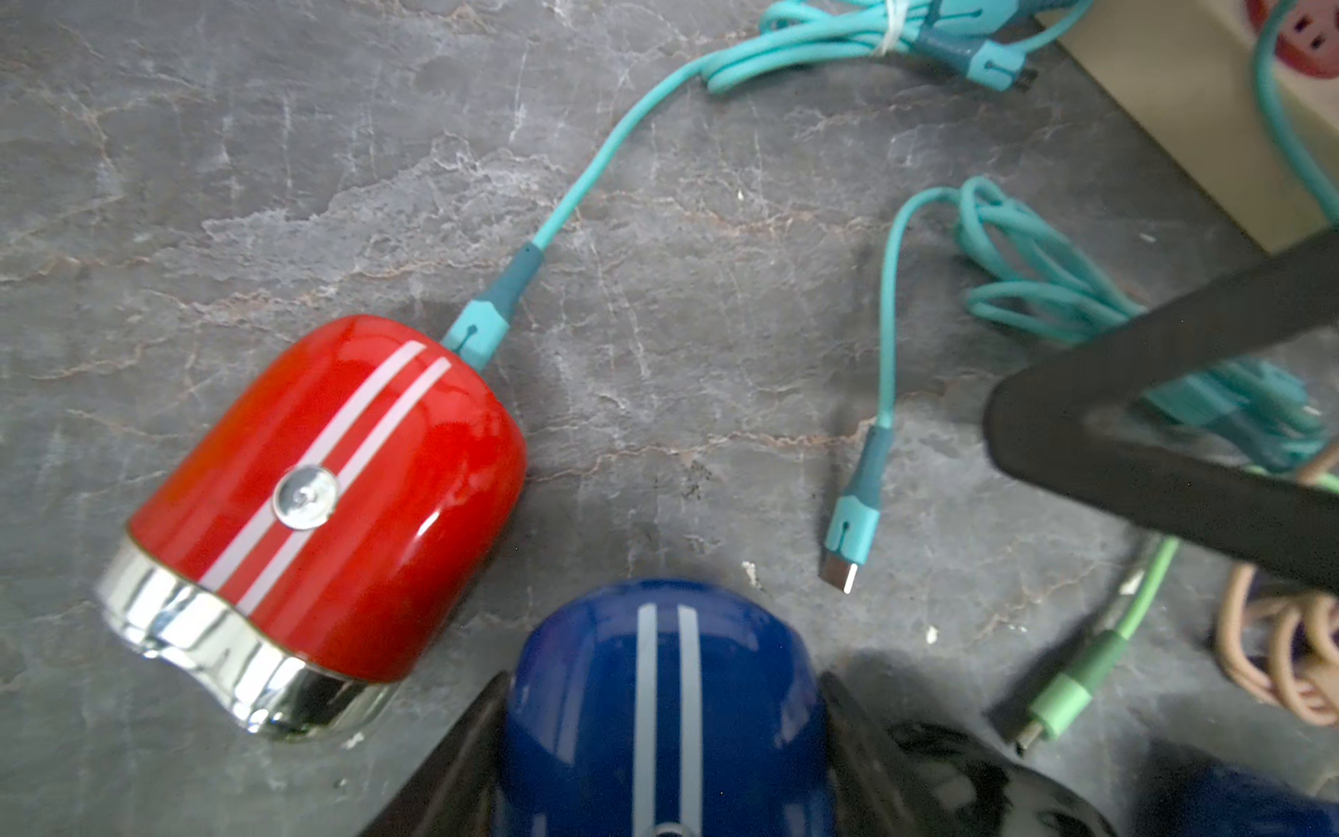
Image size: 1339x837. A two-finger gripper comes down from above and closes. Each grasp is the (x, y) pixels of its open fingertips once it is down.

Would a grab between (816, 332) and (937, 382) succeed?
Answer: Yes

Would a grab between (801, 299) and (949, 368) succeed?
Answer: Yes

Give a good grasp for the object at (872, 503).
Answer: [[826, 334], [927, 381]]

